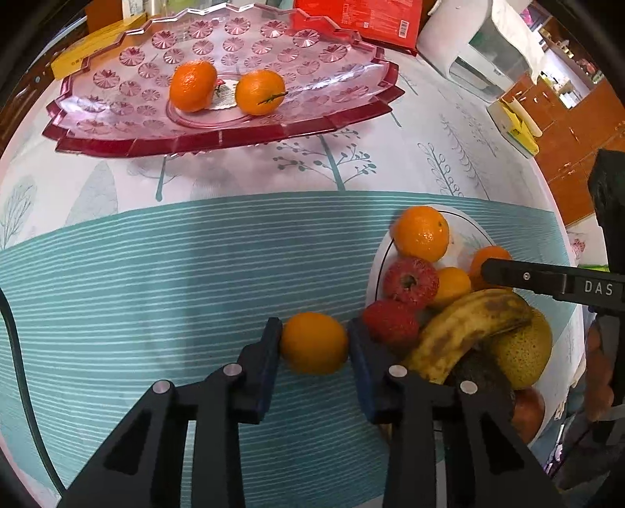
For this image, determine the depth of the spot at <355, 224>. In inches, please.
6.4 inches
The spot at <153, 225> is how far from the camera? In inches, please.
5.0 inches
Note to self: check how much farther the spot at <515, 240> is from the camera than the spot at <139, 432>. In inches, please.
7.2 inches
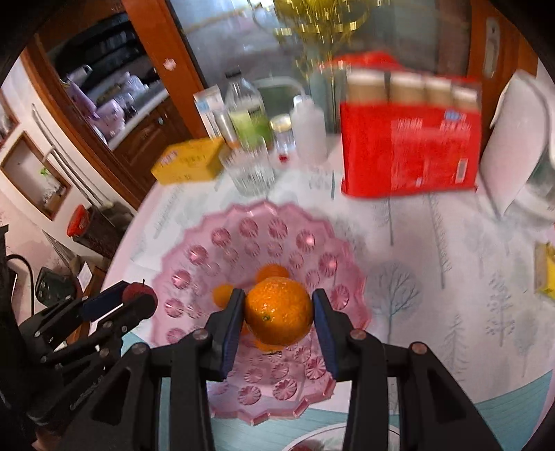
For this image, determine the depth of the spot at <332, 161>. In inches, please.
15.4 inches
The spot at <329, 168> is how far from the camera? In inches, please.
15.1 inches
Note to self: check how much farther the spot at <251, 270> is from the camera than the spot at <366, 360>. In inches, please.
9.6 inches
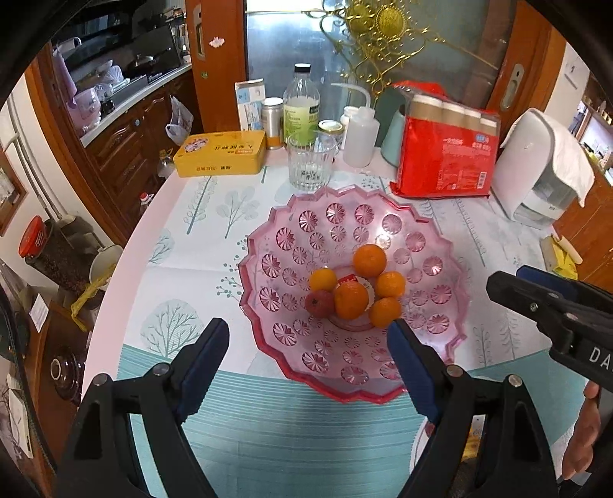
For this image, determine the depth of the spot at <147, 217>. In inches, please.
14.5 inches
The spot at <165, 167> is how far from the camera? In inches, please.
49.0 inches
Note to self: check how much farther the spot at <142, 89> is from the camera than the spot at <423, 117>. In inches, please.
22.9 inches
